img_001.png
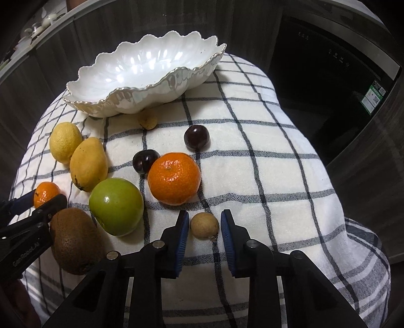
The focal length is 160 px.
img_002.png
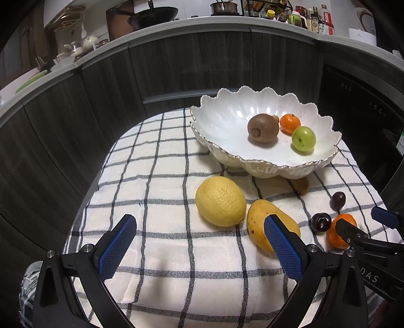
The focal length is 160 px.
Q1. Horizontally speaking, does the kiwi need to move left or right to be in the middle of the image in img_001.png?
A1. Right

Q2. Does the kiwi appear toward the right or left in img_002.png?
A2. Right

